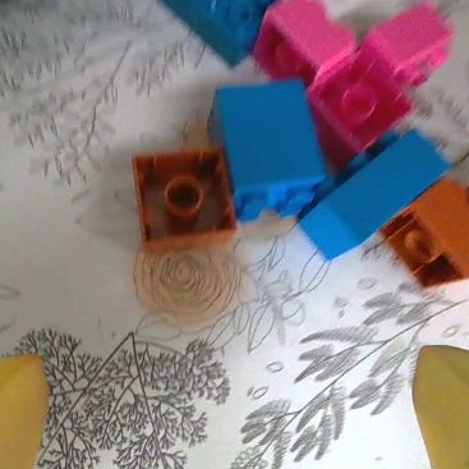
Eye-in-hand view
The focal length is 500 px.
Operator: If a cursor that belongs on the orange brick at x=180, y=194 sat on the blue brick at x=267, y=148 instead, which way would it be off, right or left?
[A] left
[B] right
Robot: B
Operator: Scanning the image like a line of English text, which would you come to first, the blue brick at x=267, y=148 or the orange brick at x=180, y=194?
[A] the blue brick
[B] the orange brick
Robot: B
